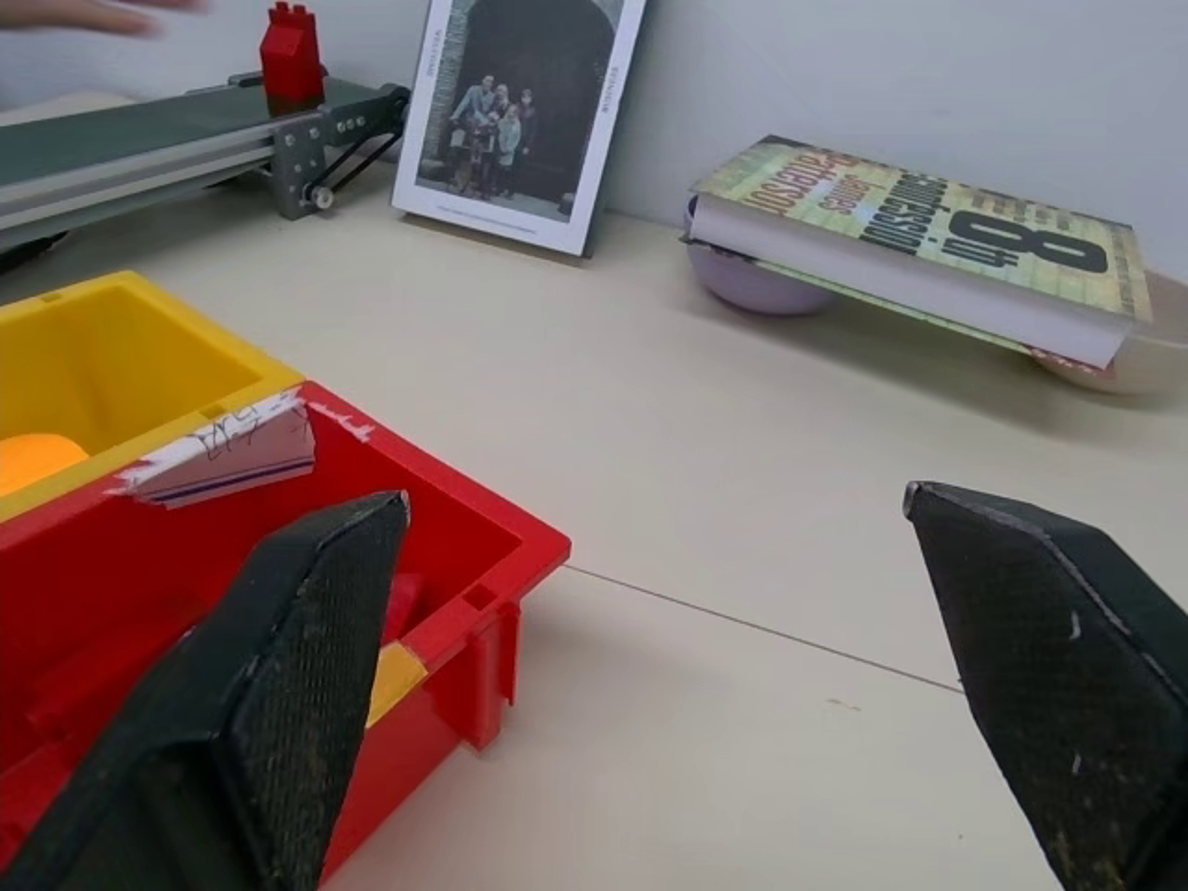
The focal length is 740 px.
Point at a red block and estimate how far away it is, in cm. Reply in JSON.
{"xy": [288, 47], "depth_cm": 52.3}
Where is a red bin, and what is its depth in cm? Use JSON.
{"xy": [448, 559], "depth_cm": 24.1}
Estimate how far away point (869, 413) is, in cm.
44.1
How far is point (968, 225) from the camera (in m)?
0.457
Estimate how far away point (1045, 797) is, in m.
0.073
